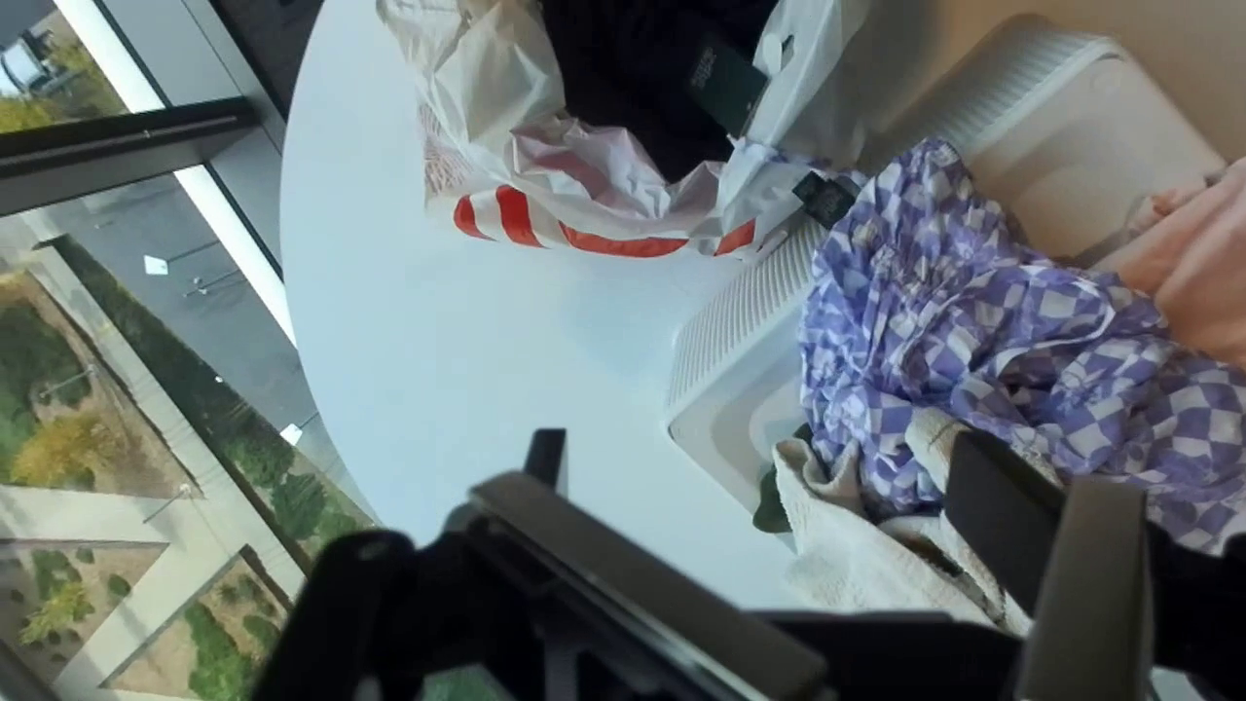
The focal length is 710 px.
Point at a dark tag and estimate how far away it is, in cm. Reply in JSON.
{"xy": [724, 84], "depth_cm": 46.1}
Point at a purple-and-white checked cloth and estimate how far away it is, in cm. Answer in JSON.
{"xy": [997, 337], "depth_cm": 38.8}
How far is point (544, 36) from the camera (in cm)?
46.7
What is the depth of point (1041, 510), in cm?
12.8
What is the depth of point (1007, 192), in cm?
41.7
